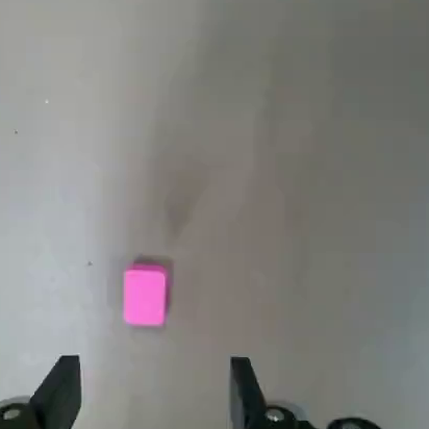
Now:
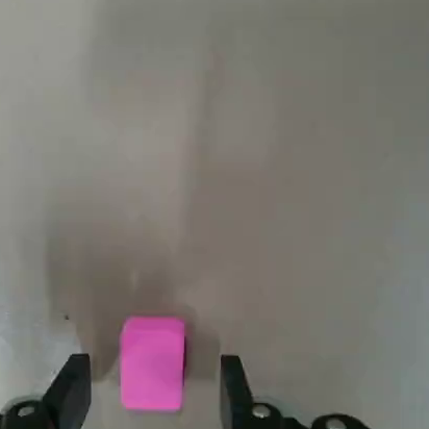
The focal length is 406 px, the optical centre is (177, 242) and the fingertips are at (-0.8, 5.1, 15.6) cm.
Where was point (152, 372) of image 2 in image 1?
[145, 297]
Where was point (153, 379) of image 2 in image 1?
[145, 304]
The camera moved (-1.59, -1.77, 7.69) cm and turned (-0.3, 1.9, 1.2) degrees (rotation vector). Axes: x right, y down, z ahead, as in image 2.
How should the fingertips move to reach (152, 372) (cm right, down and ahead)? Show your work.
Same point in image 1: (145, 297)
Lens distortion: small
Corrected for the turn = (145, 297) rotated by (0.3, -1.9, -1.2) degrees = (133, 296)
Shift in y = 296 - 372 = -76 px
Pixels from centre = 296 - 242 = 54 px
Depth = (focal length * move down - pixels from centre * move ahead) / shift = (406 * (-1.77) - 54 * 7.69) / (-76) = (-718.62 - 415.26) / (-76) = -1133.88 / (-76) = 14.9 cm
Right of the camera = (x - centre x) * depth / focal length = (152 - 177) * 14.9 / 406 = -0.9 cm
Down from the camera = (y - centre y) * depth / focal length = (372 - 242) * 14.9 / 406 = 4.8 cm
Offset = (right, down, depth) - fingertips = (-0.9, 4.8, 14.9) - (-0.8, 5.1, 15.6) = (-0.1, -0.3, -0.7) cm
Between the fingers? yes
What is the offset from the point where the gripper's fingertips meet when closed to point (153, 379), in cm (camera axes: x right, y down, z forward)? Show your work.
Same point in image 1: (145, 304)
Lens distortion: small
Corrected for the turn = (145, 304) rotated by (0.3, -1.9, -1.2) degrees = (133, 303)
Shift in y = 303 - 379 = -76 px
Pixels from centre = 303 - 242 = 61 px
Depth = (focal length * move down - pixels from centre * move ahead) / shift = (406 * (-1.77) - 61 * 7.69) / (-76) = (-718.62 - 469.09) / (-76) = -1187.71 / (-76) = 15.6 cm
Right of the camera = (x - centre x) * depth / focal length = (153 - 177) * 15.6 / 406 = -0.9 cm
Down from the camera = (y - centre y) * depth / focal length = (379 - 242) * 15.6 / 406 = 5.3 cm
Offset = (right, down, depth) - fingertips = (-0.9, 5.3, 15.6) - (-0.8, 5.1, 15.6) = (-0.1, 0.2, 0.0) cm
Between the fingers? yes
